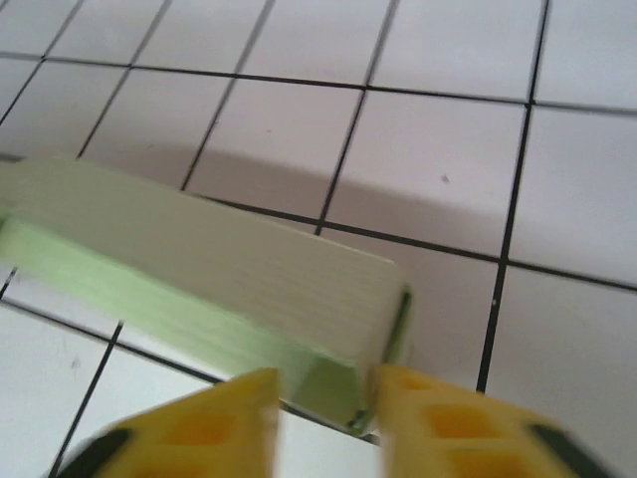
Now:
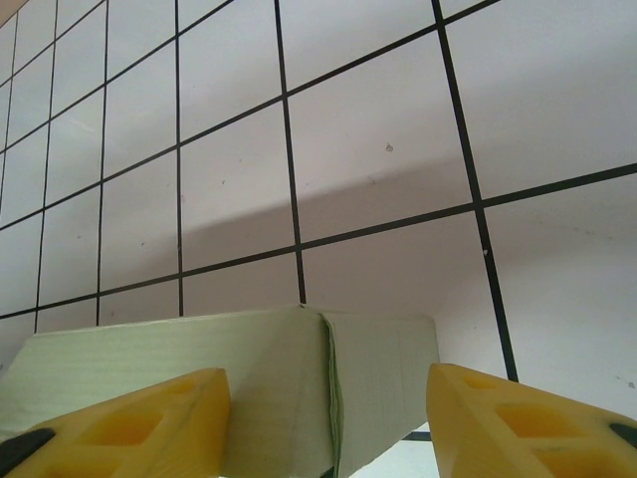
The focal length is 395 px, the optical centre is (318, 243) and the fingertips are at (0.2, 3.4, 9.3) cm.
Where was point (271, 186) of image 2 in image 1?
[316, 156]
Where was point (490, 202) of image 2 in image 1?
[514, 264]
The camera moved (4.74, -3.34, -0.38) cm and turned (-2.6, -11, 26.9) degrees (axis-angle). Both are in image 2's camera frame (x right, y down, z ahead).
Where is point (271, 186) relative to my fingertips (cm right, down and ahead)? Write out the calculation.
In image 1: (316, 156)
Lens distortion: small
Without the rotation = (316, 156) rotated by (2.6, 11, -26.9) degrees = (346, 130)
Shift in x = 346 - 271 = 75 px
Pixels from centre = 346 - 318 = 28 px
Depth = (focal length × move right - pixels from centre × move ahead) / shift = (395 × 4.74 - 28 × (-0.38)) / 75 = (1872.3 - (-10.64)) / 75 = 1882.94 / 75 = 25.1 cm
Right of the camera = (x - centre x) × depth / focal length = (271 - 318) × 25.1 / 395 = -3.0 cm
Down from the camera = (y - centre y) × depth / focal length = (186 - 243) × 25.1 / 395 = -3.6 cm
Offset = (right, down, depth) - fingertips = (-3.0, -3.6, 25.1) - (0.2, 3.4, 9.3) = (-3.2, -7.0, 15.8) cm
If I closed now, would that point be between the fingertips? no
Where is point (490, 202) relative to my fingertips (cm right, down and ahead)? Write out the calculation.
In image 1: (514, 264)
Lens distortion: small
Without the rotation = (514, 264) rotated by (2.6, 11, -26.9) degrees = (600, 126)
Shift in x = 600 - 490 = 110 px
Pixels from centre = 600 - 318 = 282 px
Depth = (focal length × move right - pixels from centre × move ahead) / shift = (395 × 4.74 - 282 × (-0.38)) / 110 = (1872.3 - (-107.16)) / 110 = 1979.46 / 110 = 18.0 cm
Right of the camera = (x - centre x) × depth / focal length = (490 - 318) × 18.0 / 395 = 7.8 cm
Down from the camera = (y - centre y) × depth / focal length = (202 - 243) × 18.0 / 395 = -1.9 cm
Offset = (right, down, depth) - fingertips = (7.8, -1.9, 18.0) - (0.2, 3.4, 9.3) = (7.6, -5.3, 8.7) cm
If I closed now, would that point be between the fingertips? no
